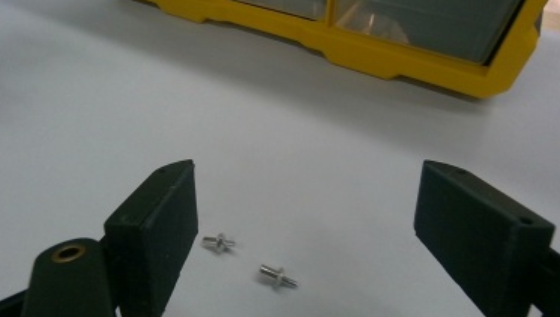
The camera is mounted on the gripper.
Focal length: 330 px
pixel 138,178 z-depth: 0.195 m
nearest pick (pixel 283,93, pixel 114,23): pixel 283,93
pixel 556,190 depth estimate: 0.187 m
